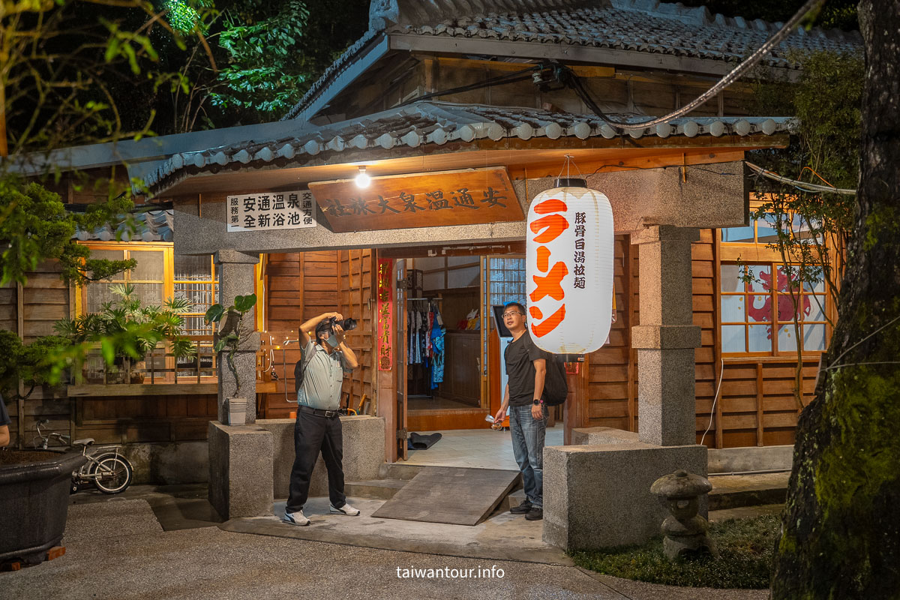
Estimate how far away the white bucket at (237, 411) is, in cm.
905.5
